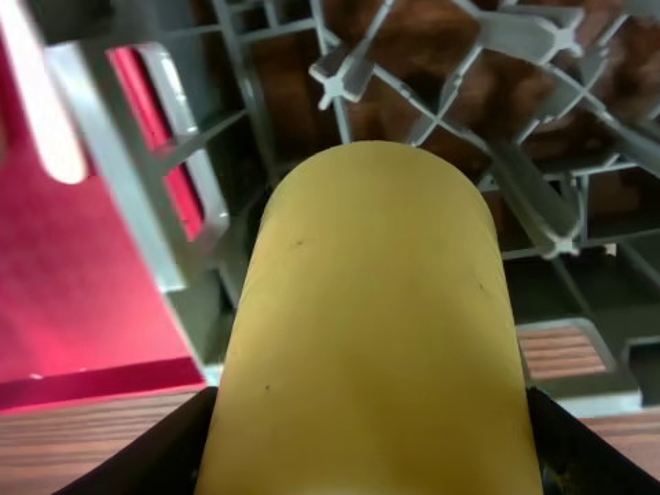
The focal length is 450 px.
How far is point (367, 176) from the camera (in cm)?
9.4
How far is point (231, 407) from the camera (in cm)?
7.4
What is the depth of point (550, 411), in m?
0.080
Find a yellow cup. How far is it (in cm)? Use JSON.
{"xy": [371, 330], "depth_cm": 7.2}
